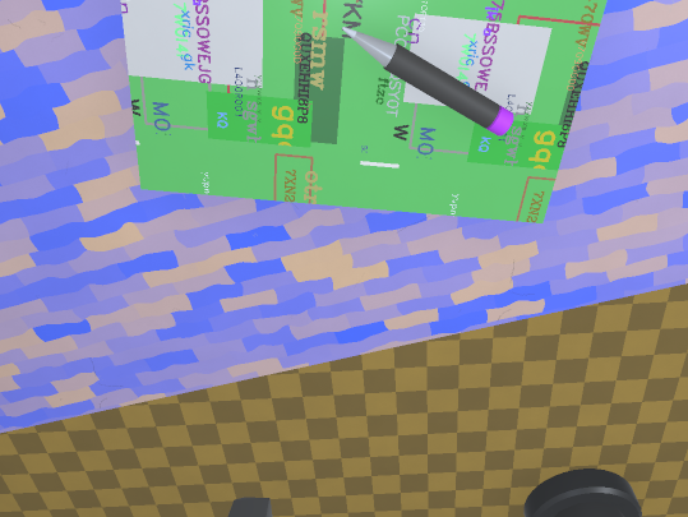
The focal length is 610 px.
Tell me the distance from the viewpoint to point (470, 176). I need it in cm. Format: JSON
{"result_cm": 32.4}
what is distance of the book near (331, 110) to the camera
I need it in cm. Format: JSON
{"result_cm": 30.8}
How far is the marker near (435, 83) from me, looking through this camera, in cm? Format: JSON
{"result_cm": 28.7}
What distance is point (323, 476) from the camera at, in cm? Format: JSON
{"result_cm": 48.1}
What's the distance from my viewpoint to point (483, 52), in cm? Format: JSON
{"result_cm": 29.1}
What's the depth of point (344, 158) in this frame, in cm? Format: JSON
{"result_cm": 32.1}
